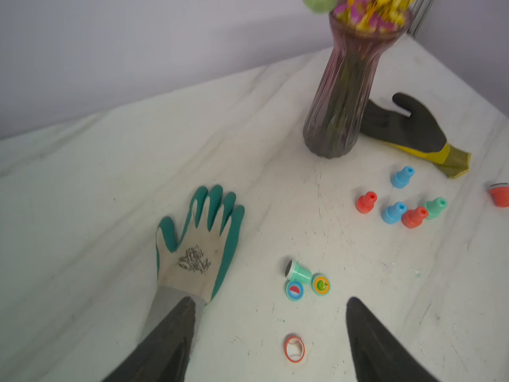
What's the forward offset of the teal glove seen at x=200, y=245 from the fingertips along the tool axis? 7.6 inches
What's the forward offset of the vase seen at x=339, y=109 from the fingertips along the tool axis? 11.2 inches
In this wrist-cam shot, should you move up or down to point straight at the vase seen at x=339, y=109? up
hmm, the teal glove seen at x=200, y=245... left of my hand or right? left
My fingers vs the vase seen at x=339, y=109: how far apart, left to right? right: 4.1 inches
